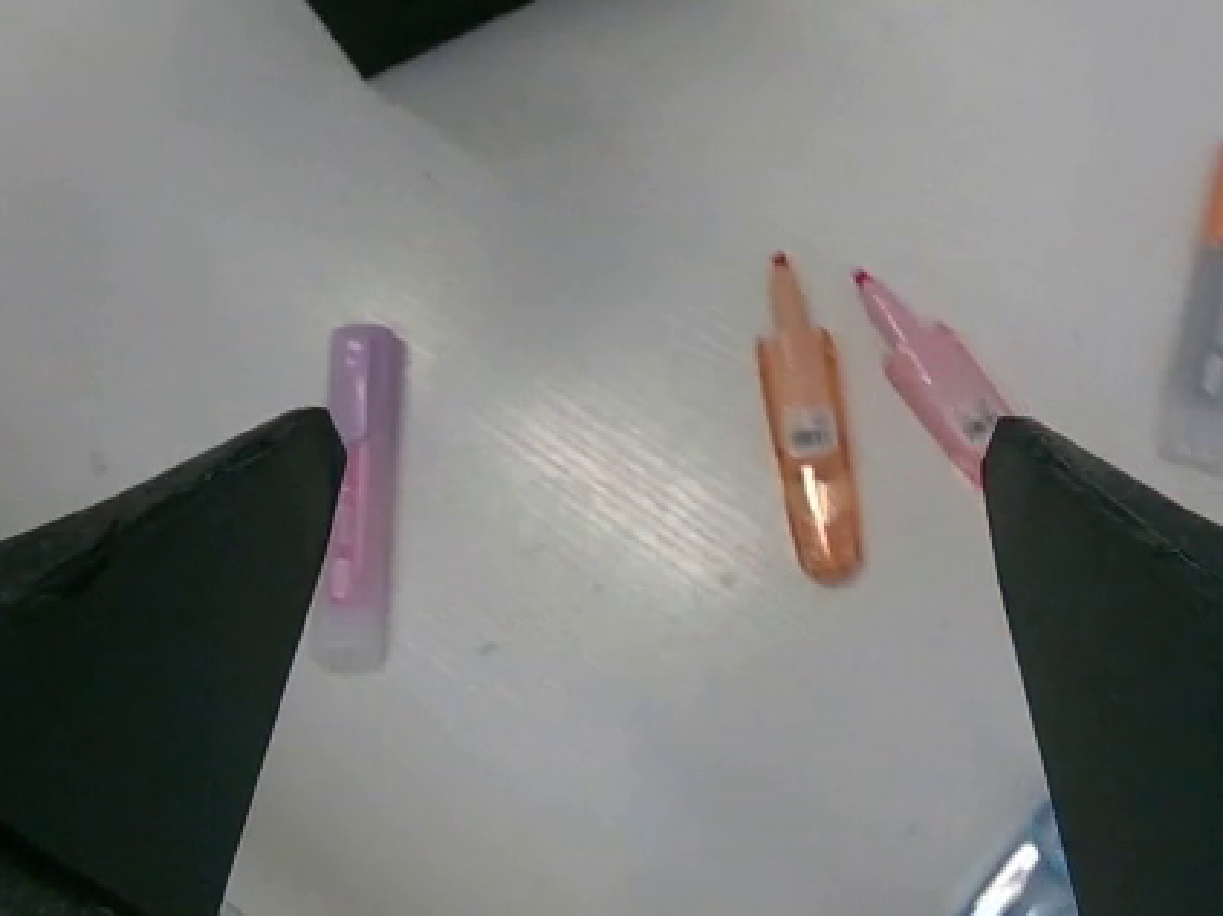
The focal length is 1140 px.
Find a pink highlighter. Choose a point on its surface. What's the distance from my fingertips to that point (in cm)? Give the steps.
Where the fingertips would meet: pixel (654, 444), depth ≈ 14.9 cm
Pink highlighter: pixel (935, 371), depth ≈ 38.1 cm
Forward = object depth - fingertip depth = 38.1 - 14.9 = 23.2 cm
Right of the fingertips ≈ 8.5 cm
Down from the fingertips ≈ 0.5 cm
Straight-line distance = √(forward² + right² + down²) = √(23.2² + 8.5² + 0.5²) = 24.7 cm
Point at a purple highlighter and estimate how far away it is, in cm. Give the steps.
Pixel: (348, 637)
Edge pixels: (346, 672), (370, 326)
Size in the image = √((370 - 346)² + (672 - 326)²) = 347 px
Physical size ≈ 11.8 cm
Depth = focal length × physical size / size in the image = 1140 × 11.8 / 347 = 38.8 cm
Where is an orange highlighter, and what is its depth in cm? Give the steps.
Pixel: (799, 365)
Edge pixels: (780, 255), (834, 582)
Size in the image = √((834 - 780)² + (582 - 255)²) = 331 px
Physical size ≈ 11.5 cm
Depth = focal length × physical size / size in the image = 1140 × 11.5 / 331 = 39.6 cm
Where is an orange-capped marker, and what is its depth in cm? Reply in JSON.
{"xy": [1204, 405], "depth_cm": 37.8}
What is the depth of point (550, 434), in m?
0.399
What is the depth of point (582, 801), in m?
0.356
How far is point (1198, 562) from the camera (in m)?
0.094
